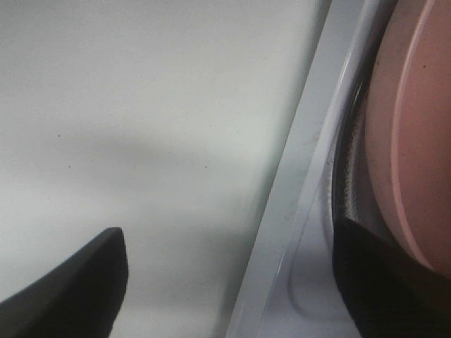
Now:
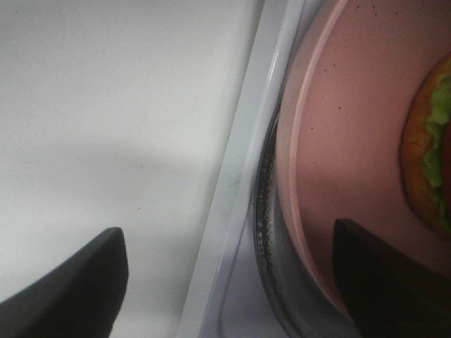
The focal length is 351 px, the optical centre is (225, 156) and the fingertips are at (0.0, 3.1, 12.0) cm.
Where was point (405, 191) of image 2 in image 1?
out of view
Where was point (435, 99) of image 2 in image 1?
out of view
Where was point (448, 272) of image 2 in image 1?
out of view
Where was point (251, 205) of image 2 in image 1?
[329, 162]
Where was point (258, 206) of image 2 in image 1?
[337, 163]
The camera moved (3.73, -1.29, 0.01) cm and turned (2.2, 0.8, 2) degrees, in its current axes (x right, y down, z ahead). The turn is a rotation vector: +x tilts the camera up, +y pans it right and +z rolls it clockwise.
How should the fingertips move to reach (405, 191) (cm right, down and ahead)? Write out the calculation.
Match in image 1: out of view, so can't triangulate
Depth by eye ~ 18.5 cm
Right of the camera = (x - centre x) * depth / focal length = (405 - 225) * 18.5 / 351 = 9.5 cm
Down from the camera = (y - centre y) * depth / focal length = (191 - 156) * 18.5 / 351 = 1.8 cm
From the fingertips = (right, down, depth) - fingertips = (9.5, 1.8, 18.5) - (0.0, 3.1, 12.0) = (9.5, -1.3, 6.5) cm
Would the fingertips close on that exact spot? no
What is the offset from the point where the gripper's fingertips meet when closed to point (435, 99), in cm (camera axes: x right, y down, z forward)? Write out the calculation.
Match in image 1: out of view, so can't triangulate
Depth by eye ~ 15.6 cm
Right of the camera = (x - centre x) * depth / focal length = (435 - 225) * 15.6 / 351 = 9.3 cm
Down from the camera = (y - centre y) * depth / focal length = (99 - 156) * 15.6 / 351 = -2.5 cm
From the fingertips = (right, down, depth) - fingertips = (9.3, -2.5, 15.6) - (0.0, 3.1, 12.0) = (9.3, -5.6, 3.6) cm
Would the fingertips close on that exact spot? no
